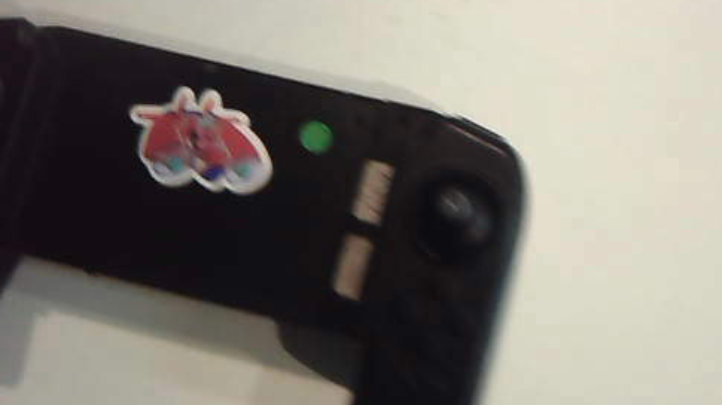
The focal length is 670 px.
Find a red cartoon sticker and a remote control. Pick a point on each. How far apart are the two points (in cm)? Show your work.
Red cartoon sticker: at (204, 142), depth ~ 22.7 cm
Remote control: at (343, 213), depth ~ 22.3 cm
Gap across the image ~ 5.3 cm
Depth gap = 22.7 - 22.3 = 0.4 cm
Distance = sqrt(gap across the image**2 + depth gap**2) = sqrt(5.3**2 + 0.4**2) = 5.3 cm
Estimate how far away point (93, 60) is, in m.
0.231
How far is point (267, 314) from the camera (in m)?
0.226
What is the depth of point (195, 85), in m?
0.229
